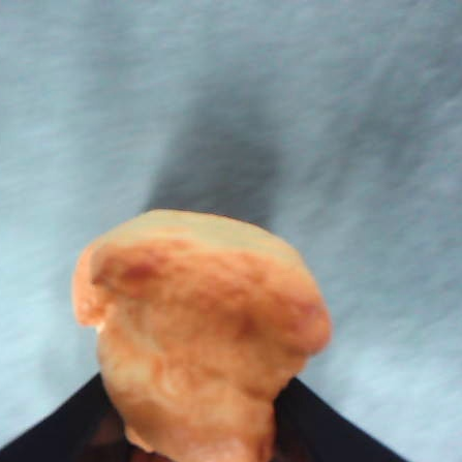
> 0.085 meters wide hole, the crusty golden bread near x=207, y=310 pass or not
yes
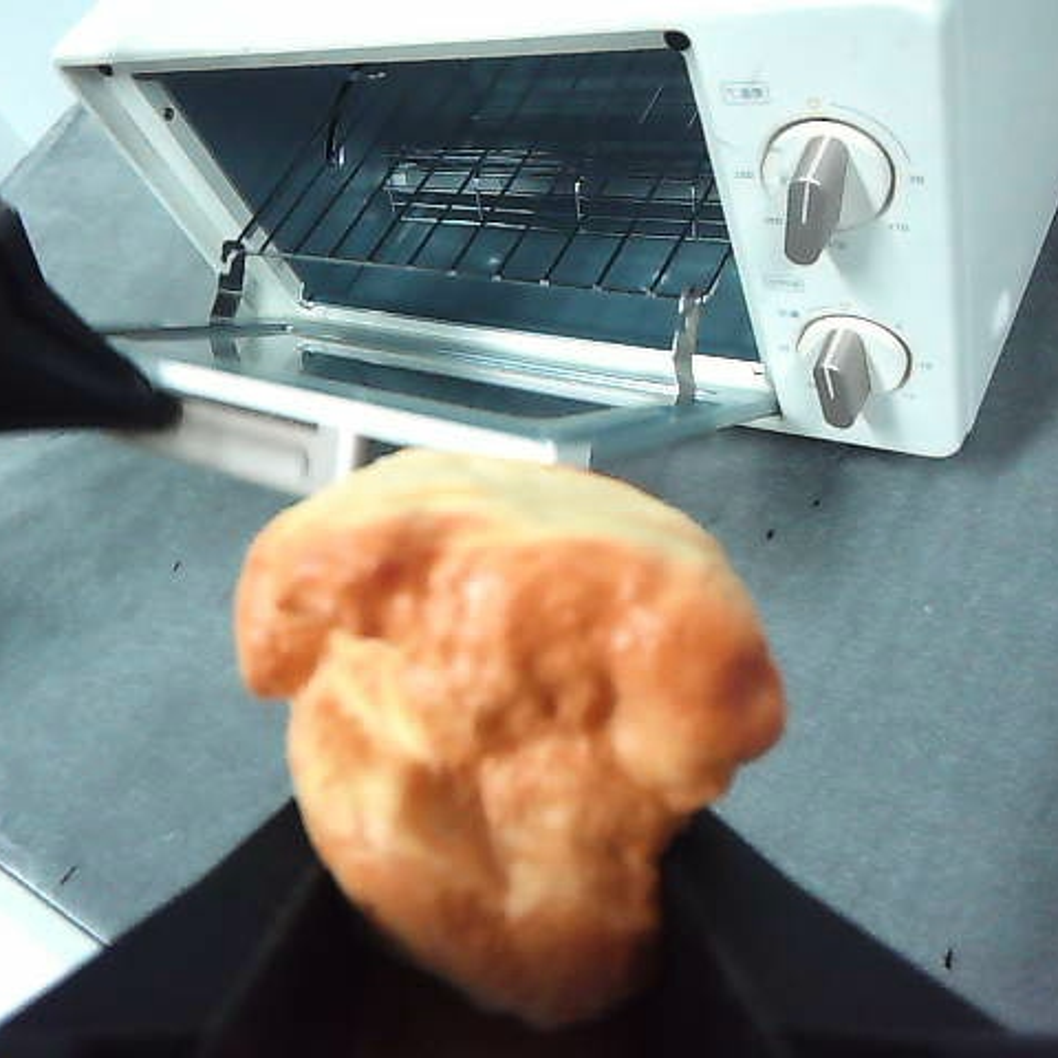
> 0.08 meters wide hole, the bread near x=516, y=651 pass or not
yes
